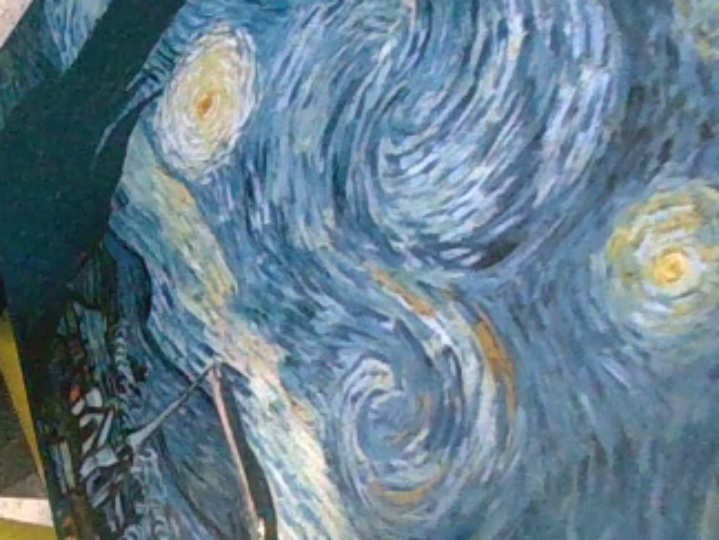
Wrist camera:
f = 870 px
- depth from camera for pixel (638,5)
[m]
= 0.090
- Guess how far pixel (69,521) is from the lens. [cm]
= 13.4
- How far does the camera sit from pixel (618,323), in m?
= 0.086
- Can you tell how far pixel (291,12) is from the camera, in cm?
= 12.4
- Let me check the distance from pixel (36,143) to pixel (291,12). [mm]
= 67
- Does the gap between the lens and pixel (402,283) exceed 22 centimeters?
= nope
